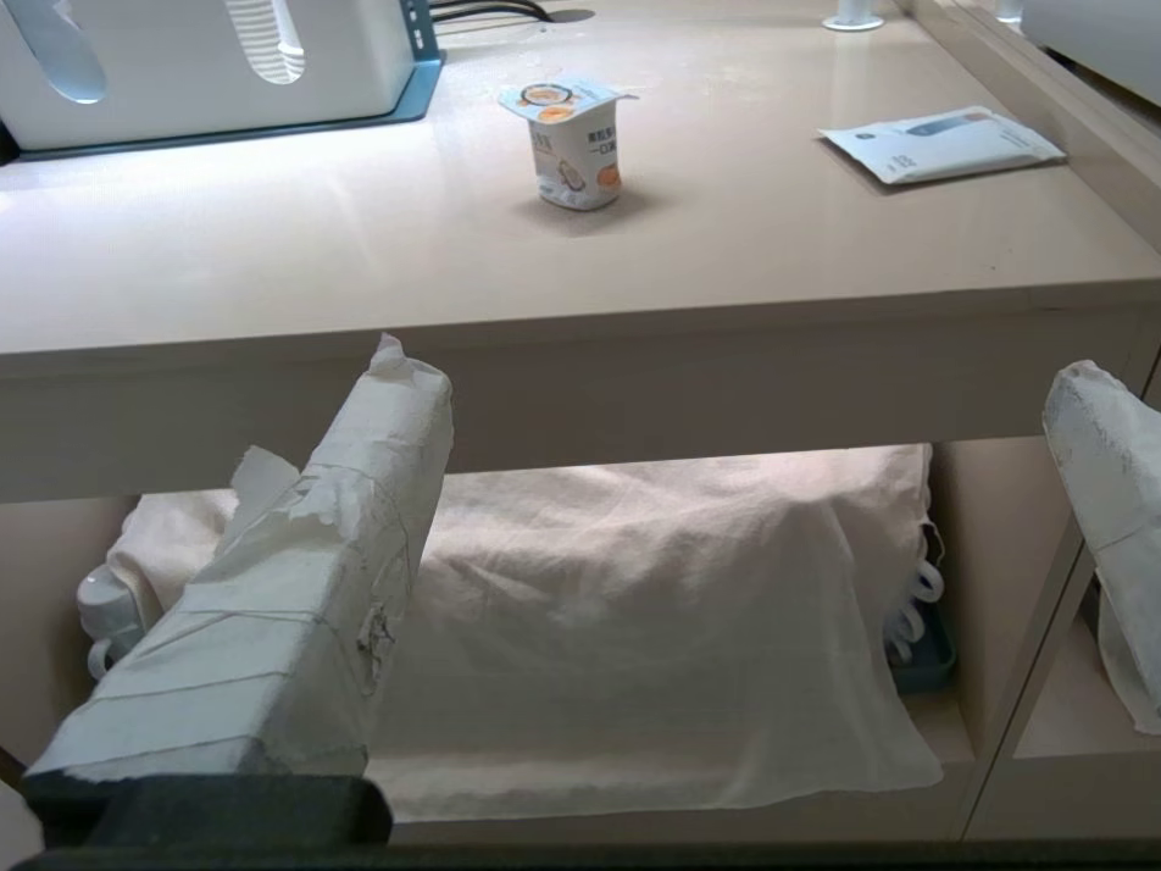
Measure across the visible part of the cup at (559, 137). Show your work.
Physical span: about 7.1 cm
Opposite edges: (557, 206), (561, 79)
Apparent span = sqrt((561 - 557)^2 + (206 - 79)^2) = 127 px
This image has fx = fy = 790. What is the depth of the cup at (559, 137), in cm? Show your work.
Distance from the camera = focal length * physical span / apparent span = 790 * 7.1 / 127 = 44.2 cm
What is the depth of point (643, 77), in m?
0.660
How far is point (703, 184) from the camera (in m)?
0.481
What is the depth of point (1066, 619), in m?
0.571
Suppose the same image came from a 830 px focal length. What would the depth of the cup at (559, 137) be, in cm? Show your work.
Distance from the camera = focal length * physical span / apparent span = 830 * 7.1 / 127 = 46.4 cm
